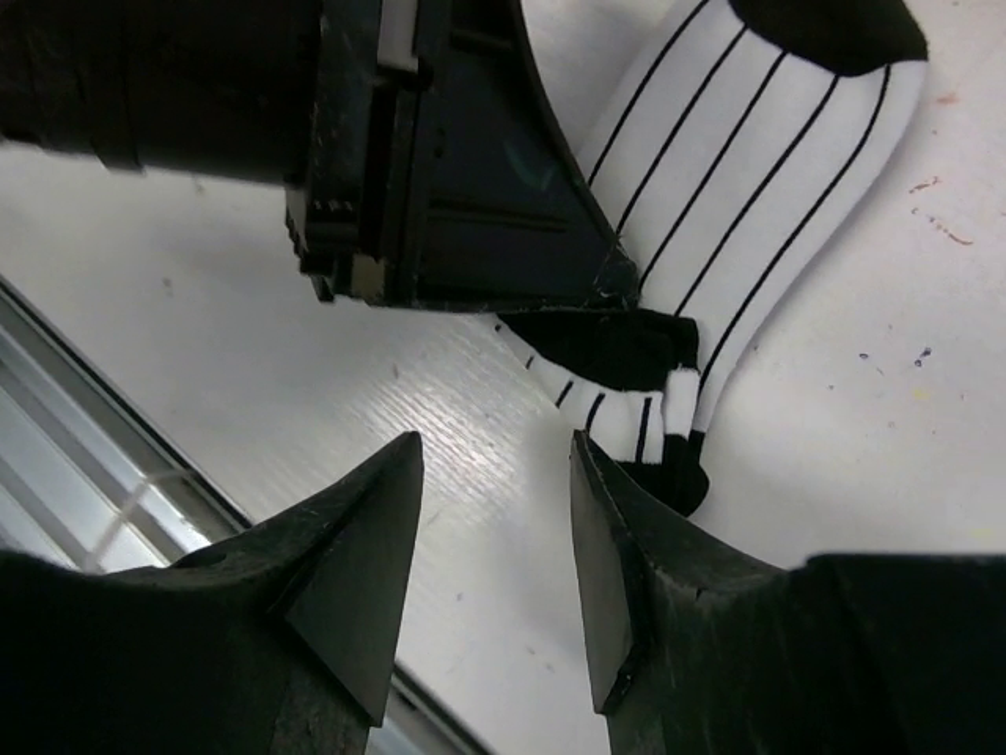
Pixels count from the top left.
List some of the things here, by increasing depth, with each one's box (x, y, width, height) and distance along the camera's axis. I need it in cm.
- black and white striped sock: [495, 311, 212, 202], 17.9 cm
- black and white striped sock: [578, 0, 348, 464], 19.8 cm

